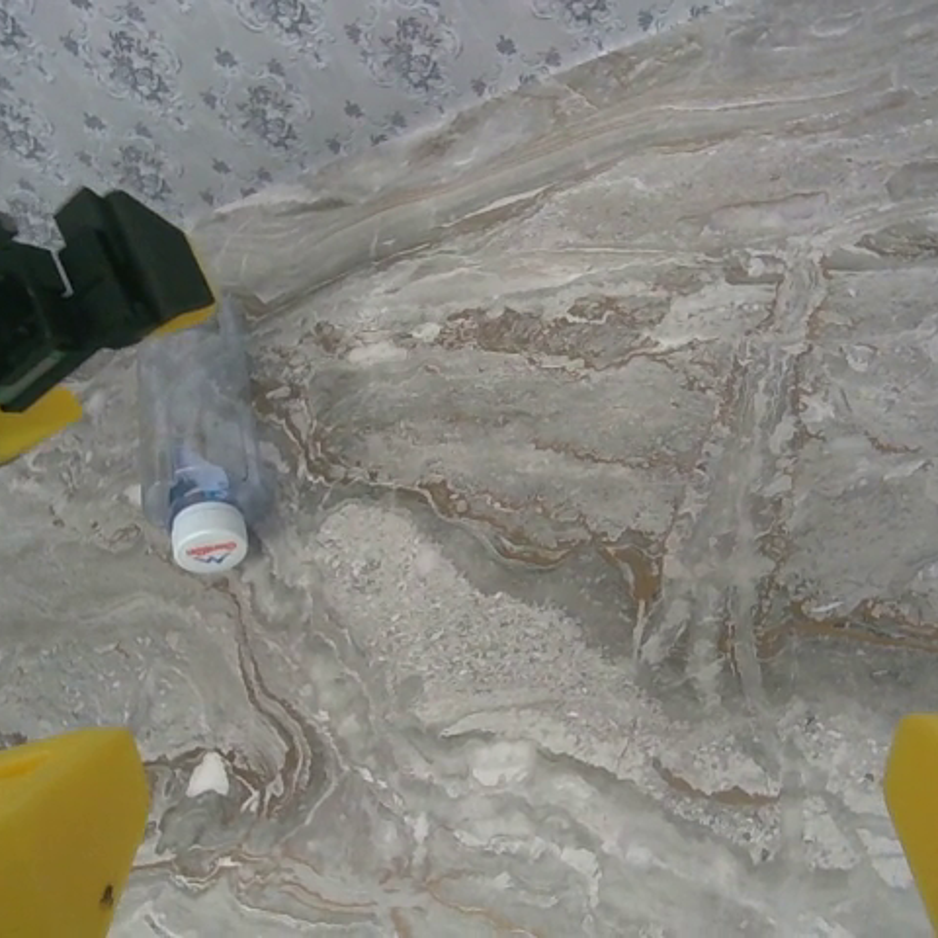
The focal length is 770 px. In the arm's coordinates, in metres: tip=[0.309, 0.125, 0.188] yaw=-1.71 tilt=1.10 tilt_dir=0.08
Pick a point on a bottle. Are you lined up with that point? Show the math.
Bottle: at (198, 425)
Going straight down, the gripper lands at: (751, 896)
Error right in the image ≈ -0.232 m
Error up in the image ≈ 0.224 m
Image right, in the arm's axes = (cos(yaw), sin(yaw)) = (cos(-1.71), sin(-1.71)) = (-0.139, -0.990)
Image up, in the arm's axes = (-sin(yaw), cos(yaw)) = (0.990, -0.139)
Move = error right × image right + error up × image up = -0.232 × (-0.139, -0.990) + 0.224 × (0.990, -0.139) = (0.254, 0.199) m
Target = tip + move = (0.309, 0.125) + (0.254, 0.199) = (0.563, 0.324) m
Length of the move = √(0.254² + 0.199²) = 0.323 m
Lined up (within 0.02 m)? 0.323 ≥ 0.02, so no
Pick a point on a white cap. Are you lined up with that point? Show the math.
White cap: at (206, 532)
Going straight down, the gripper lands at: (751, 896)
Error right in the image ≈ -0.198 m
Error up in the image ≈ 0.147 m
Image right, in the arm's axes = (cos(yaw), sin(yaw)) = (cos(-1.71), sin(-1.71)) = (-0.139, -0.990)
Image up, in the arm's axes = (-sin(yaw), cos(yaw)) = (0.990, -0.139)
Move = error right × image right + error up × image up = -0.198 × (-0.139, -0.990) + 0.147 × (0.990, -0.139) = (0.173, 0.176) m
Target = tip + move = (0.309, 0.125) + (0.173, 0.176) = (0.482, 0.301) m
Length of the move = √(0.173² + 0.176²) = 0.247 m
Lined up (within 0.02 m)? 0.247 ≥ 0.02, so no
